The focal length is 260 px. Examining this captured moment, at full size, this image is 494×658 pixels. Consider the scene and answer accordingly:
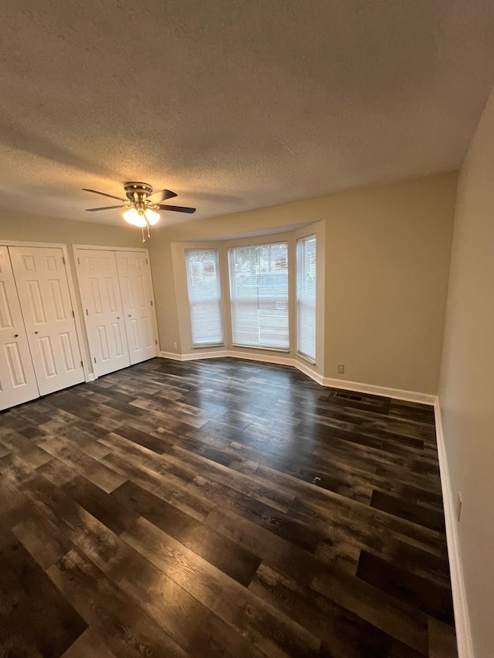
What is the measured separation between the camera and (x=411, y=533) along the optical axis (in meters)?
1.57

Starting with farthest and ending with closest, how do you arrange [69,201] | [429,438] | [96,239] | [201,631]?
[96,239] → [69,201] → [429,438] → [201,631]

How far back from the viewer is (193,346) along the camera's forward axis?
16.8ft

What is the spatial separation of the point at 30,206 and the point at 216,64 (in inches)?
126

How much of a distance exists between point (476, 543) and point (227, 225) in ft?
13.4

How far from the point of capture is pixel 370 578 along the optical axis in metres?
1.35

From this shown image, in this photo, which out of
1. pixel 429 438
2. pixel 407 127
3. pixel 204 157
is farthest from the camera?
pixel 429 438

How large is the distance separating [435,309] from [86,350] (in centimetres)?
483

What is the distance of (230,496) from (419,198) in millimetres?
3258

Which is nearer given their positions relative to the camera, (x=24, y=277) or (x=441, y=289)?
(x=441, y=289)

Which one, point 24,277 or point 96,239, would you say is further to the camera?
point 96,239

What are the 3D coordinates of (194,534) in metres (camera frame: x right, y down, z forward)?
(-0.33, 1.28, 1.63)

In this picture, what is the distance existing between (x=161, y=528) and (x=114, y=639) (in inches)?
20.8

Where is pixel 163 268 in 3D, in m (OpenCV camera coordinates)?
(-1.55, -1.14, 4.90)

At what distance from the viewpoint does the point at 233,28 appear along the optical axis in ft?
3.27

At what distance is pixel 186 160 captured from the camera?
2074 millimetres

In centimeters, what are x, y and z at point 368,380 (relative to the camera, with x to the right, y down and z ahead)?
(153, 65, 331)

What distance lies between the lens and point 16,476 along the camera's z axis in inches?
86.0

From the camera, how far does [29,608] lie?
4.26ft

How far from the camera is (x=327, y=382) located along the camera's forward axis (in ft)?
11.8

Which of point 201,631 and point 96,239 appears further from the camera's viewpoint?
point 96,239

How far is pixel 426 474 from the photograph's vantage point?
2001 mm

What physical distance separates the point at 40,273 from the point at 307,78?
3.93 meters
